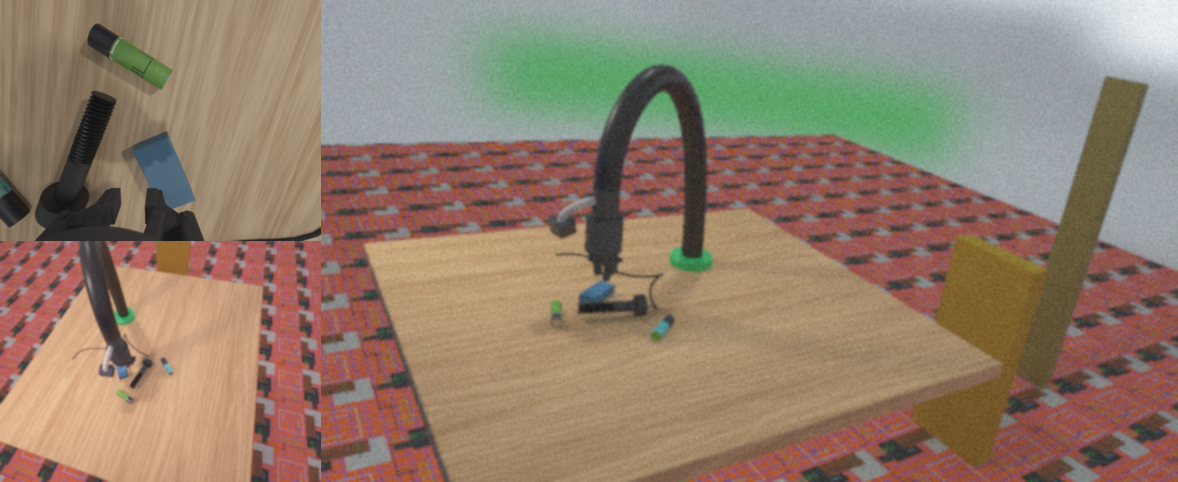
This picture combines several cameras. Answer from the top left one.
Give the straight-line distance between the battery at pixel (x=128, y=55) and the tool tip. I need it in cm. The gap between the jaw tips and the battery at pixel (x=128, y=55) is about 9.7cm.
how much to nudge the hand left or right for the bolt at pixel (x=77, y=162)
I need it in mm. The left-right offset of the bolt at pixel (x=77, y=162) with respect to the end effector is 47mm to the left.
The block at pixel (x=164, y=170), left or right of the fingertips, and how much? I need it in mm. Measured sideways from the fingers, the position of the block at pixel (x=164, y=170) is 20mm to the right.
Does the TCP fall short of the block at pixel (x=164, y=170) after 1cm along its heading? Yes.
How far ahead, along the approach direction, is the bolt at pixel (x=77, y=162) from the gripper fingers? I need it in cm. Depth-wise, along the approach, the bolt at pixel (x=77, y=162) lies in front of the fingers by 2.3cm.
